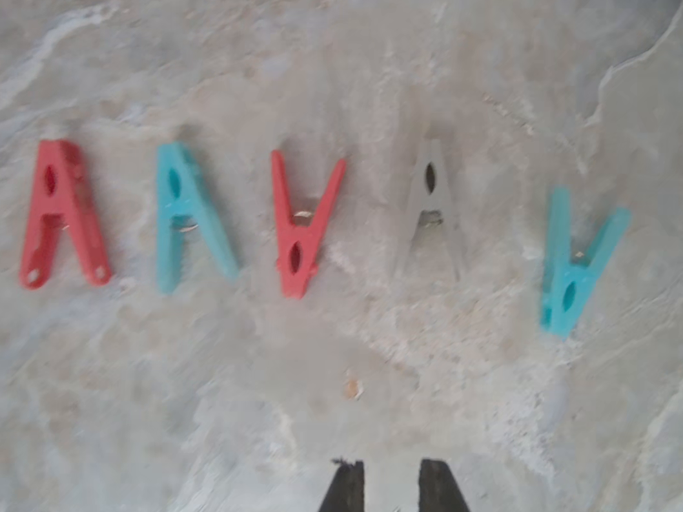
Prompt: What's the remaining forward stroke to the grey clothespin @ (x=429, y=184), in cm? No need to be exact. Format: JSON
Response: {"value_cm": 10}

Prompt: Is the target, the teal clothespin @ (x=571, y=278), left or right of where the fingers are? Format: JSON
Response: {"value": "right"}

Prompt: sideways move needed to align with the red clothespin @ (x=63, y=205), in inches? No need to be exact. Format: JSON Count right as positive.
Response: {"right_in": -5}

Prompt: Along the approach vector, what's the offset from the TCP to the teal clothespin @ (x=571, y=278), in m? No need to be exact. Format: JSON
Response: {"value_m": 0.09}

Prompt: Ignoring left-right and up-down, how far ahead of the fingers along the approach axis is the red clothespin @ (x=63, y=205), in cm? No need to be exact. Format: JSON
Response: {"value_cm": 9}

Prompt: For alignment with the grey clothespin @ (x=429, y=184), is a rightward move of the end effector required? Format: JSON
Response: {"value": true}

